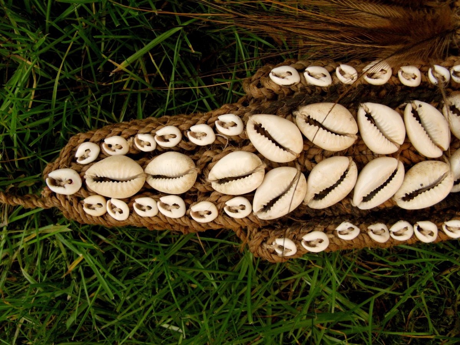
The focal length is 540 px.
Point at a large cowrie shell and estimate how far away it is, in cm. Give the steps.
Position in the image: (327, 125)
Edges: (293, 112), (357, 137)
Span in pixels = √((357 - 293)² + (137 - 112)²) = 69 px
Physical span ≈ 2.7 cm
Depth = focal length · physical span / span in pixels = 540 · 2.7 / 69 = 21.1 cm
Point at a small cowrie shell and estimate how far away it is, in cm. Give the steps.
Position in the image: (64, 181)
Edges: (46, 179), (81, 183)
Span in pixels = √((81 - 46)² + (183 - 179)²) = 35 px
Physical span ≈ 1.5 cm
Depth = focal length · physical span / span in pixels = 540 · 1.5 / 35 = 23.1 cm
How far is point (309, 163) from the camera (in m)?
0.221
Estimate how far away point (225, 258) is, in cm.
28.2
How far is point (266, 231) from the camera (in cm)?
23.0
